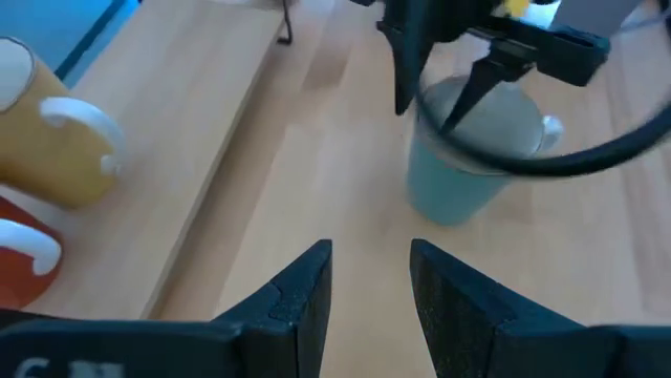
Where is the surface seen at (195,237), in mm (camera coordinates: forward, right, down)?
(357, -151, 47)

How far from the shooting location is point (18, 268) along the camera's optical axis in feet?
0.823

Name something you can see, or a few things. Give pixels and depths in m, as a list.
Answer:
- red mug (22,257): 0.248 m

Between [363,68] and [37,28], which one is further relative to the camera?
[37,28]

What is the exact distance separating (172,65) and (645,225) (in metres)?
0.556

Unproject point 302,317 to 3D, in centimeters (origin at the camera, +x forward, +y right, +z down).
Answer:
(6.1, -0.7, 2.3)

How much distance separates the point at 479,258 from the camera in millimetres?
335

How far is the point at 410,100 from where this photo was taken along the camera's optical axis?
0.306m

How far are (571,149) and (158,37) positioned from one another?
52.3 centimetres

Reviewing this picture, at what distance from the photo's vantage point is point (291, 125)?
419 mm

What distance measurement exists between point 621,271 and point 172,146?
1.541ft

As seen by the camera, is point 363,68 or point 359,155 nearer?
point 359,155

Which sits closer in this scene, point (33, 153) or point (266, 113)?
point (33, 153)

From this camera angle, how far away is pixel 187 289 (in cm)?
33.4

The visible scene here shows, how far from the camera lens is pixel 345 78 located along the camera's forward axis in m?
0.452

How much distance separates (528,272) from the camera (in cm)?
32.7

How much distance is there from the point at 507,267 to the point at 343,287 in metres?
0.162

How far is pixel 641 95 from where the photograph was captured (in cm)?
42.9
